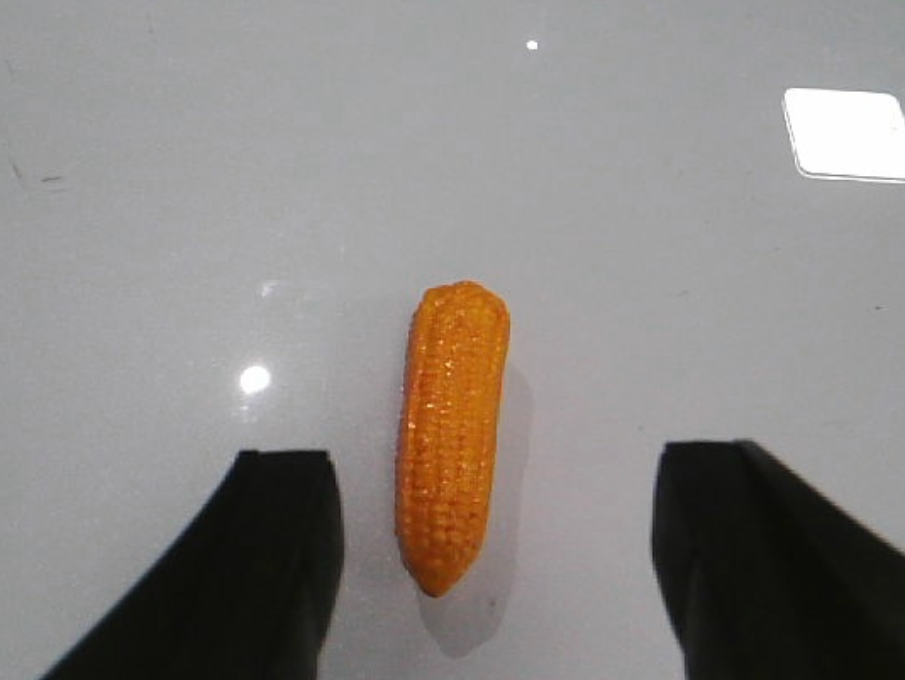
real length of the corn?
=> About 13.5 cm.
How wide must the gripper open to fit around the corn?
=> About 4.0 cm.
